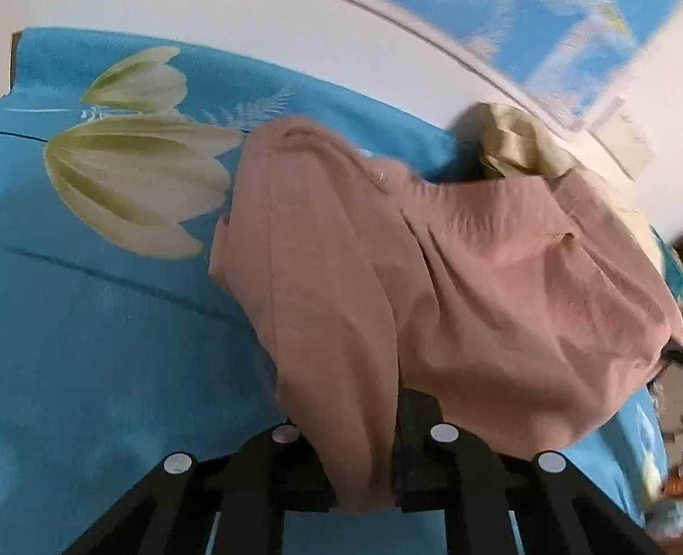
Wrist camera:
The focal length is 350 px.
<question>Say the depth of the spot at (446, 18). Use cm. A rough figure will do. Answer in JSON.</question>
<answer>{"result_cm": 28}</answer>
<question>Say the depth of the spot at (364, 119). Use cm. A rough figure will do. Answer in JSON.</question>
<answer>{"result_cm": 36}</answer>
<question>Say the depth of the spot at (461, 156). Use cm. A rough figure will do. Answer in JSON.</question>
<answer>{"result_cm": 43}</answer>
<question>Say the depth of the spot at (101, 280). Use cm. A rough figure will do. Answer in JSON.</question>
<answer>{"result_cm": 16}</answer>
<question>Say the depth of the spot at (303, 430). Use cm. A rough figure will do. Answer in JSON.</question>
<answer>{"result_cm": 8}</answer>
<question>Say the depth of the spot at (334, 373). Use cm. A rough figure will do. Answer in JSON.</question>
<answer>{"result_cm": 8}</answer>
